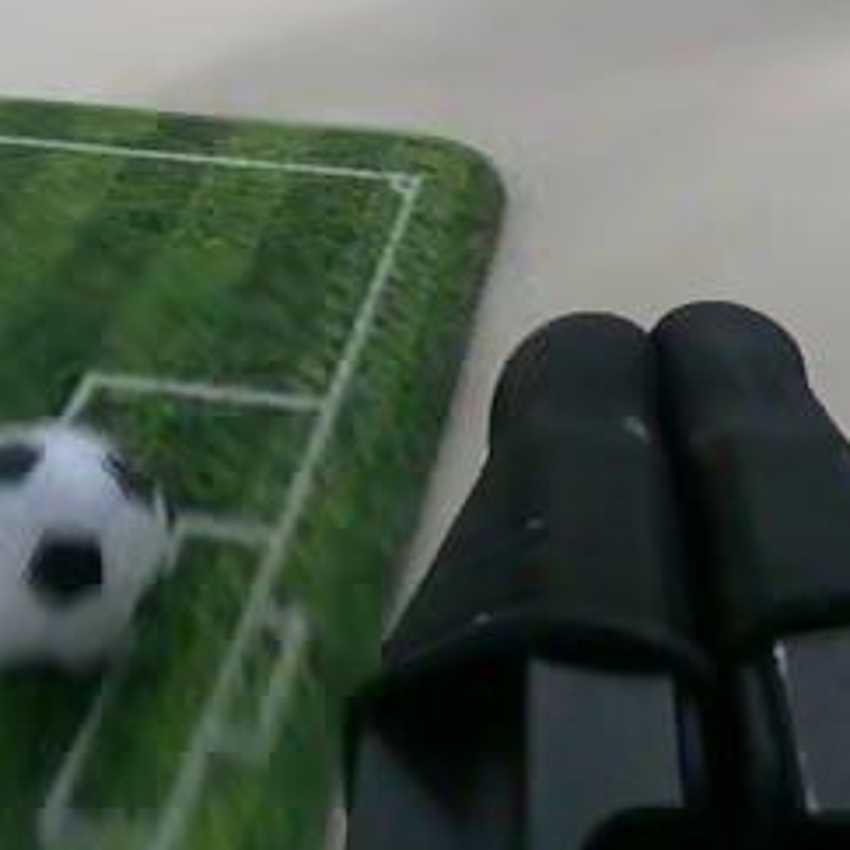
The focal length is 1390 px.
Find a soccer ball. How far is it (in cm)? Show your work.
Position in the image: (40, 533)
Endpoints: (40, 425), (40, 662)
Span in pixels = 662 - 425 = 237 px
Actual span ≈ 2.3 cm
Depth = focal length × actual span / span in pixels = 1390 × 2.3 / 237 = 13.5 cm
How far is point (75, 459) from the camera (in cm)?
13.4
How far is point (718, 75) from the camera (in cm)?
23.5
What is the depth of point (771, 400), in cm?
8.6
